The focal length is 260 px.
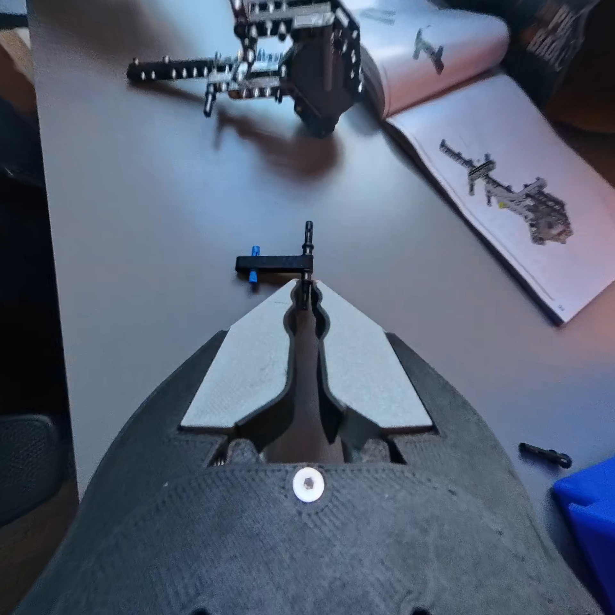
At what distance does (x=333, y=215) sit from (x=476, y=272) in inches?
4.12

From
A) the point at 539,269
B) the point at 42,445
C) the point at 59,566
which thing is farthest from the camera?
the point at 42,445

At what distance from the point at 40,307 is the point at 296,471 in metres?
0.30

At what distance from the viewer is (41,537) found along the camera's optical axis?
1.906 ft

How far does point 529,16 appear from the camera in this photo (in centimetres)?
20.8

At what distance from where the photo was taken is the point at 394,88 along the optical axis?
7.57 inches

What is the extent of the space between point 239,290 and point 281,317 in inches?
2.54

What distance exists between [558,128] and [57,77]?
0.40m

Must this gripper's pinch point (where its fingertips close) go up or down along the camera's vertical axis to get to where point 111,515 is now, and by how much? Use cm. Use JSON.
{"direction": "down", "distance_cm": 5.3}

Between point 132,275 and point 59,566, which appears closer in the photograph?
point 59,566

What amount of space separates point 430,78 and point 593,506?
0.28m

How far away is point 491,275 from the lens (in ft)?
0.58

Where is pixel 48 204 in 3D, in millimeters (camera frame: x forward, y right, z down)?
(161, -162, -64)

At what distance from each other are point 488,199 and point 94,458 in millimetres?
292

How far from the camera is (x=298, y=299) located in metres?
0.12

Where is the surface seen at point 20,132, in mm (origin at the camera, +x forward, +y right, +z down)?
(226, -252, -154)

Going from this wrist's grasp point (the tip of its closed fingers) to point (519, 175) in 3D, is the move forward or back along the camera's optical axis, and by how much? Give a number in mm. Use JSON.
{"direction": "forward", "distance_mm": 48}

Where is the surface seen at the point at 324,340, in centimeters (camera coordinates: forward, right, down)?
(9.1, 0.6, 1.2)

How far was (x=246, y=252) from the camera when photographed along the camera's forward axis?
0.17 meters

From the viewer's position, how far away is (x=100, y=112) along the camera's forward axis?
0.603 ft

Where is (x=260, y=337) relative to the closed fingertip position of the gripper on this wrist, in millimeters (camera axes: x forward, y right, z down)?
(-60, -17, 25)

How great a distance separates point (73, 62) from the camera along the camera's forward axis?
7.63 inches

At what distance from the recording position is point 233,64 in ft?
0.58

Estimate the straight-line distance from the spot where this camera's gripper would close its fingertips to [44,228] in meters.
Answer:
0.25

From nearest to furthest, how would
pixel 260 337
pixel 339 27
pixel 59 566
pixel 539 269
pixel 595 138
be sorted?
pixel 59 566
pixel 260 337
pixel 339 27
pixel 539 269
pixel 595 138

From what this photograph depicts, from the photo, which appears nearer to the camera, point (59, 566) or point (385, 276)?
point (59, 566)

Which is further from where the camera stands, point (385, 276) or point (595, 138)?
point (595, 138)
